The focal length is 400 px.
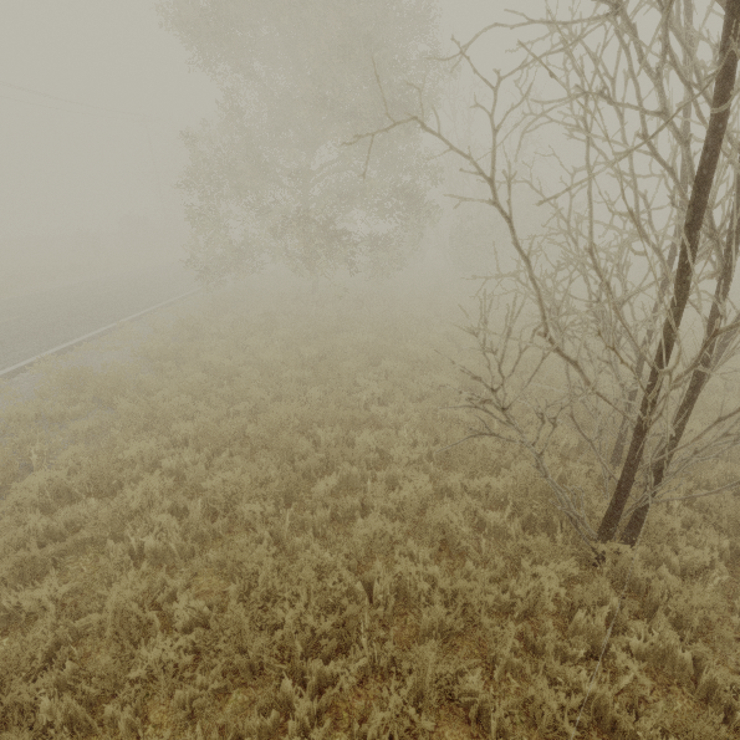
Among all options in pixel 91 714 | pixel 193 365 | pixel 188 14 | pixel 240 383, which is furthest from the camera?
pixel 188 14

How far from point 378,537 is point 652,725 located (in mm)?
2875

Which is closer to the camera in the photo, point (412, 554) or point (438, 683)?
point (438, 683)

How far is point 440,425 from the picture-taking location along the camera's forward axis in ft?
24.2

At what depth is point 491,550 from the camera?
519 centimetres

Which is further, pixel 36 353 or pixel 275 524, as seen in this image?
pixel 36 353

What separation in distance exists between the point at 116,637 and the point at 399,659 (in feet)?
8.76

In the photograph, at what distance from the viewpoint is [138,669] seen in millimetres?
3292

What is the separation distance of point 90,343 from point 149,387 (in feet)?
14.7

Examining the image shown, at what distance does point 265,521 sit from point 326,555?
4.44 feet

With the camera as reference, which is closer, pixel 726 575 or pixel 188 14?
pixel 726 575

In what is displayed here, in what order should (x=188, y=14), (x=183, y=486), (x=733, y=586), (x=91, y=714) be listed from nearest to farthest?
(x=91, y=714), (x=733, y=586), (x=183, y=486), (x=188, y=14)

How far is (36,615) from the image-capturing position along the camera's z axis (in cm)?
416

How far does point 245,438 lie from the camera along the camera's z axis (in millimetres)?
7594

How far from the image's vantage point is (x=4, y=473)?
5.76 meters

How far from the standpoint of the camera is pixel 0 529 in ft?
15.3

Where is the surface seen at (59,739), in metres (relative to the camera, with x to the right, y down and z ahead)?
(-2.39, 2.84, 2.97)

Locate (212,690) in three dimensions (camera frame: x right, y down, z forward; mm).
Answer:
(-1393, 2827, 3442)

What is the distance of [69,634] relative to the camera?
373cm

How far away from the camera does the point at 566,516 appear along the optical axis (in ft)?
17.5

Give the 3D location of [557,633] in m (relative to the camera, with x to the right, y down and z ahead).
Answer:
(1.95, 2.75, 4.17)
